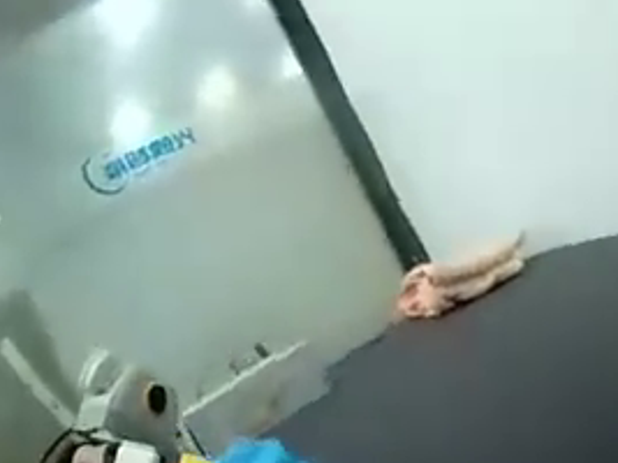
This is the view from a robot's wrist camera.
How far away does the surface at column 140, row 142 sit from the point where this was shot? The surface at column 140, row 142 sits about 97.6 cm away.
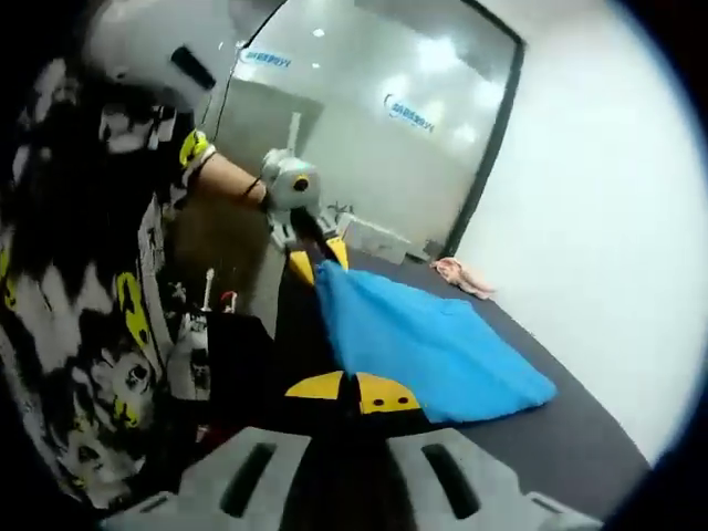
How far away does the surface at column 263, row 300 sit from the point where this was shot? The surface at column 263, row 300 sits about 103.3 cm away.
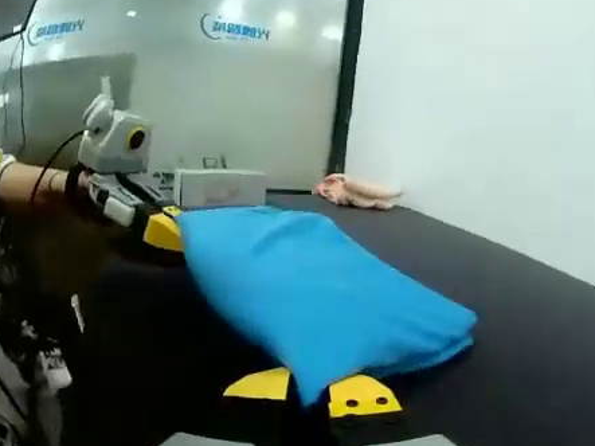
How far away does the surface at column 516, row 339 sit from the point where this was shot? The surface at column 516, row 339 sits about 17.4 cm away.
